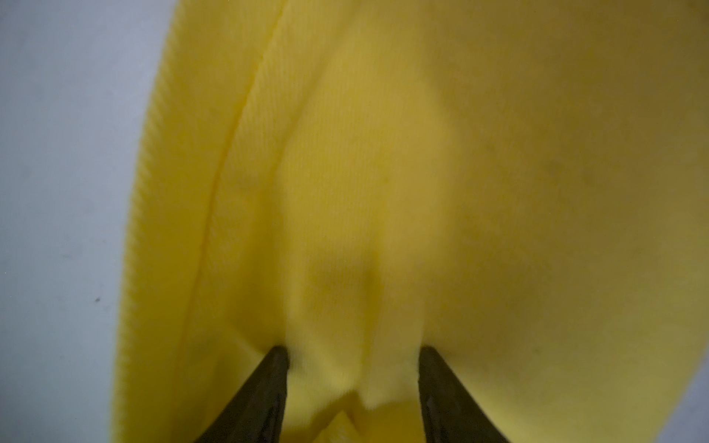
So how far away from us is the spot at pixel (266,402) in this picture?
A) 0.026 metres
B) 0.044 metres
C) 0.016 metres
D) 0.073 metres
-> D
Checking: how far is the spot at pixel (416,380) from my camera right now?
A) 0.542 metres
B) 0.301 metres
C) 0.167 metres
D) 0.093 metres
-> D
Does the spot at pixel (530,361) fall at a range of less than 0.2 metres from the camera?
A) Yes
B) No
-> A
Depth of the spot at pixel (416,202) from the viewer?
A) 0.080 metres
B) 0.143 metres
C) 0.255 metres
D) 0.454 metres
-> A
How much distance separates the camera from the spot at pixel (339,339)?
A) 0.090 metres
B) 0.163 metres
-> A
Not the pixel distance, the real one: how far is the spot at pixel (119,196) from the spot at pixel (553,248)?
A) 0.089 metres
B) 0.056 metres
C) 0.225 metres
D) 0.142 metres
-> D
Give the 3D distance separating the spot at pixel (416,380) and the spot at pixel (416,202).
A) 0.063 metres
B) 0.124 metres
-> A
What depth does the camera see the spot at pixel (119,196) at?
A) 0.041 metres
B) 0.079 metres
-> B
